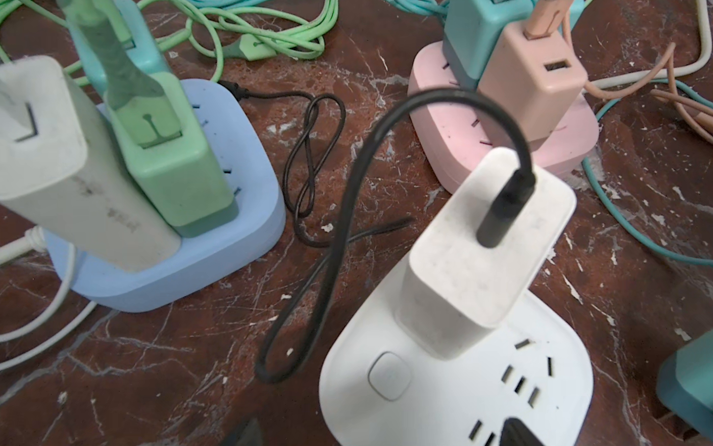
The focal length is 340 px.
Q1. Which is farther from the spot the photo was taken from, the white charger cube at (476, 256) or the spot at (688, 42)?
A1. the spot at (688, 42)

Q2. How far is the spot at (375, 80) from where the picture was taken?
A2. 24.4 centimetres

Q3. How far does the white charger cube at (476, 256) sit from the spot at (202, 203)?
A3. 10.5 centimetres

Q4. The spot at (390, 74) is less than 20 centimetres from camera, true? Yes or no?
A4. no

